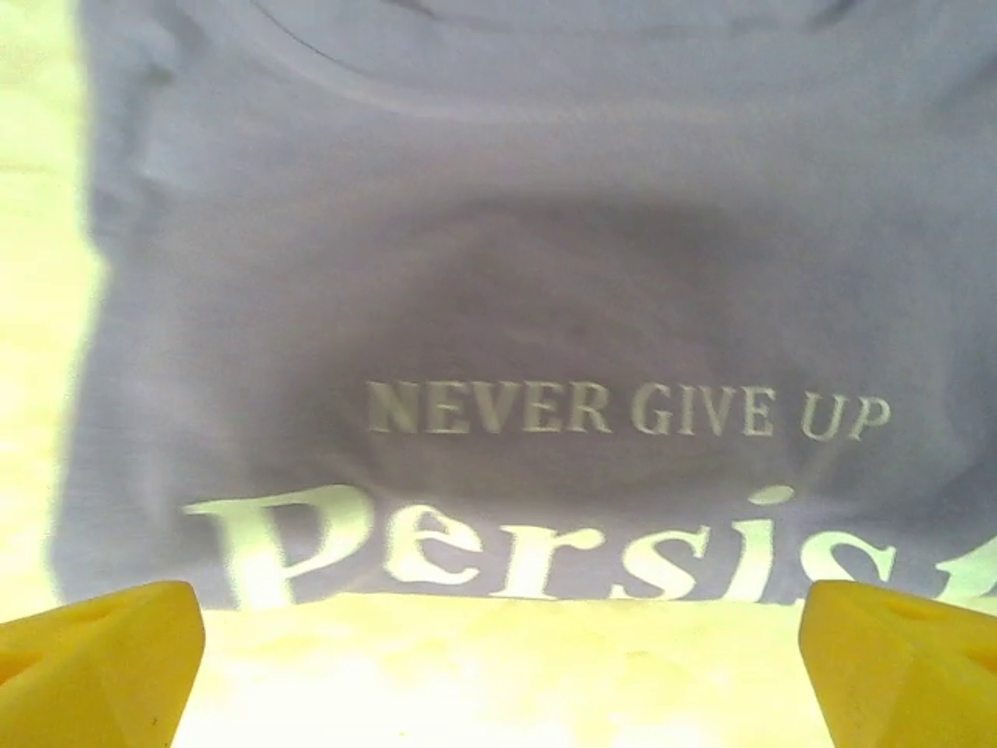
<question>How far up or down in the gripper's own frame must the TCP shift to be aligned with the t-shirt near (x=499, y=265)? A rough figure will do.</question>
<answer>Move 1 inch up.</answer>
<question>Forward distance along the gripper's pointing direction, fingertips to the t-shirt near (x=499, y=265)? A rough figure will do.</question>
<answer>Estimated 4 inches.</answer>
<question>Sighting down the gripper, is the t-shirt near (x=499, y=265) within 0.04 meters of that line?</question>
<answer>Yes</answer>
